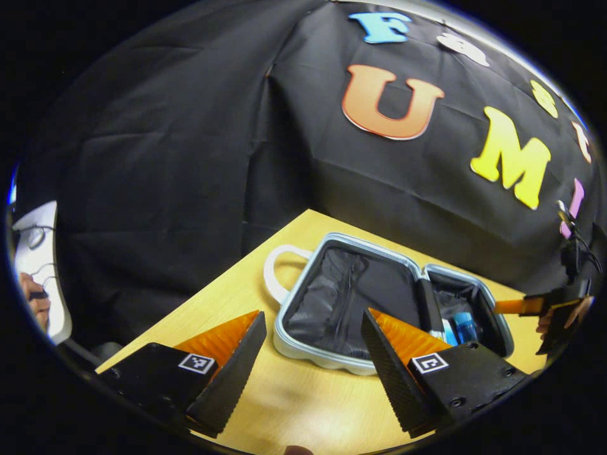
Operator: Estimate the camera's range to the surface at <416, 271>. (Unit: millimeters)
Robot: About 350 millimeters.
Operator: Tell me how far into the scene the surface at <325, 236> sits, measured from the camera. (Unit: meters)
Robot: About 0.385 meters.
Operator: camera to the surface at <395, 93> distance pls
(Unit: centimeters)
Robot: About 44.5 centimeters.
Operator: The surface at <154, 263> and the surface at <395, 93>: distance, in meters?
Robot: About 1.047 meters.
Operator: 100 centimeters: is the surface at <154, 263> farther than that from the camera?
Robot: No.
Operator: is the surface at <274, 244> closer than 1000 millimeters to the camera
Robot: Yes.
